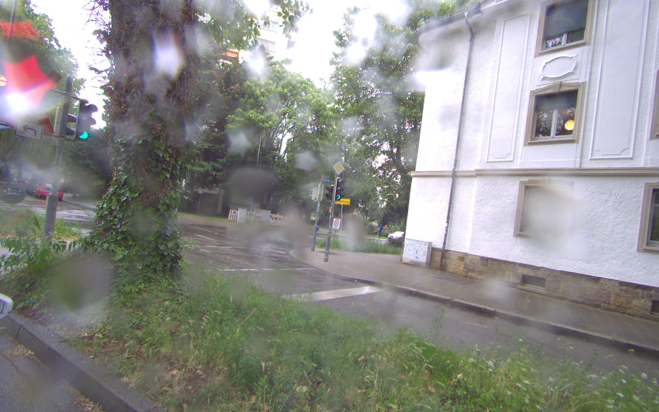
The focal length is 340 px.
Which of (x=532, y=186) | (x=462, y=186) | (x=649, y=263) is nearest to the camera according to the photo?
(x=649, y=263)

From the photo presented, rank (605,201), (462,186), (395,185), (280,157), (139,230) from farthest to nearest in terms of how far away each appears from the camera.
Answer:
(280,157) → (395,185) → (462,186) → (605,201) → (139,230)

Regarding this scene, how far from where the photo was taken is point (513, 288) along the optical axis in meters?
11.3

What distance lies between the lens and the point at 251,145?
109 feet

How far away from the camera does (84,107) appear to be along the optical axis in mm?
6929

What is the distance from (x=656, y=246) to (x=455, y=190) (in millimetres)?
6070

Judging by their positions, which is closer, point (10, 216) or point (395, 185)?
point (10, 216)

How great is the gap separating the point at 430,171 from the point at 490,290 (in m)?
5.68

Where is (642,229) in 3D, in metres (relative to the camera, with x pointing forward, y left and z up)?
(9.13, -8.39, -0.38)

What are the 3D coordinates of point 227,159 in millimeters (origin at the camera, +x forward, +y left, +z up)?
(31589, 9709, 5018)

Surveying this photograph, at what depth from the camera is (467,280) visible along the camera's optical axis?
11979mm

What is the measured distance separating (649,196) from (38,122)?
14.5 meters

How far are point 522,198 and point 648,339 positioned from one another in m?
5.43

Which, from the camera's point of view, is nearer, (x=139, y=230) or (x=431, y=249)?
(x=139, y=230)

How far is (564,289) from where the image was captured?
10.2 metres

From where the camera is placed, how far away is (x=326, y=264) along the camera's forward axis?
12389mm

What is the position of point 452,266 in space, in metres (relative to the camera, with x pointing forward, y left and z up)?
(13.16, -4.73, -1.92)

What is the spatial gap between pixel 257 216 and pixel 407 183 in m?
15.1

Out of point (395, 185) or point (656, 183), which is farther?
point (395, 185)

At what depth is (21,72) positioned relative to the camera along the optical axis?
6.23 meters

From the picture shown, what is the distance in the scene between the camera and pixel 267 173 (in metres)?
34.6

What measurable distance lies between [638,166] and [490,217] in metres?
4.14

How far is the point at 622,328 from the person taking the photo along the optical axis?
24.2 feet
